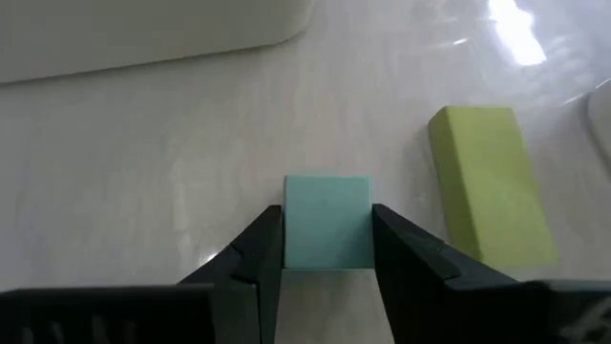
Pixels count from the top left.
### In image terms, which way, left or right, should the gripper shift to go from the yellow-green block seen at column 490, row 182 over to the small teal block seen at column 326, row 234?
Left

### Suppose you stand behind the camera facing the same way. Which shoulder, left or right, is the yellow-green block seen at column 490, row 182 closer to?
Right

